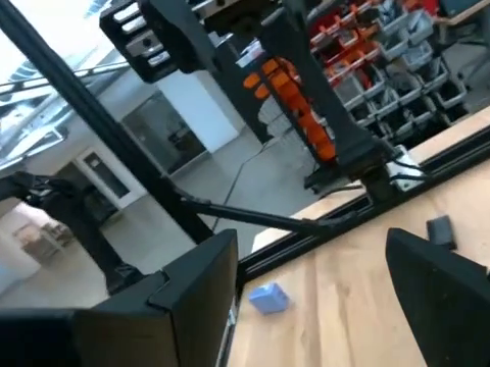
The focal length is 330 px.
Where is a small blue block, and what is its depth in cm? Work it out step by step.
Location: (270, 300)
Edges: (259, 286), (279, 311)
Span in the image = sqrt((279 - 259)^2 + (311 - 286)^2) = 32 px
Actual span ≈ 5.6 cm
Depth = focal length * actual span / span in the image = 330 * 5.6 / 32 = 57.7 cm
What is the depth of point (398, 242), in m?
0.096
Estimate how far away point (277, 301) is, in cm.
58.0
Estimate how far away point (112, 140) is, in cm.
60.1
